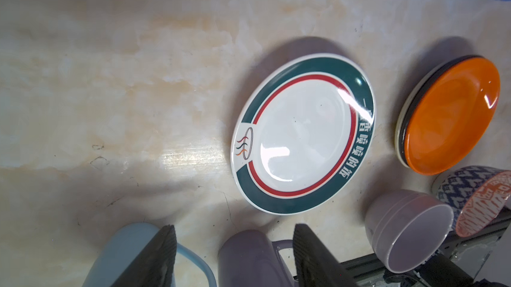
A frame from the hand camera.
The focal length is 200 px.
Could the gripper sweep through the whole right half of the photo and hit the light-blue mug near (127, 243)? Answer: No.
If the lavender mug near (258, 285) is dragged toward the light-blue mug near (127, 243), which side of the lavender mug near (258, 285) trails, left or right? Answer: Right.
